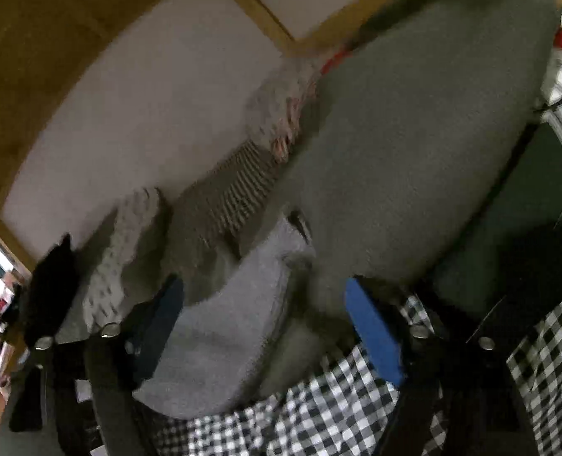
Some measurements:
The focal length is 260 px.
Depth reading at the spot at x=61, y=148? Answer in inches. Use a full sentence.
Along the camera's viewing axis, the spot at x=61, y=148 is 35.3 inches out.
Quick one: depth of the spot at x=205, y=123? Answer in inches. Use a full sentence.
The distance between the lens and the spot at x=205, y=123 is 40.9 inches.
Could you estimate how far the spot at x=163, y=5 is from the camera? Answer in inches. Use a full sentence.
The distance from the camera to the spot at x=163, y=5 is 28.1 inches.
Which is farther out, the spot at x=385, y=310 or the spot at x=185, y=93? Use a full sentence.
Of the two, the spot at x=385, y=310 and the spot at x=185, y=93, the farther is the spot at x=185, y=93.
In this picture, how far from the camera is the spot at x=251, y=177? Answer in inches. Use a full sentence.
The camera is separated from the spot at x=251, y=177 by 24.0 inches.
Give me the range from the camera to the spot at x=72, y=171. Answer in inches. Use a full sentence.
The estimated depth of the spot at x=72, y=171 from the camera is 37.8 inches.
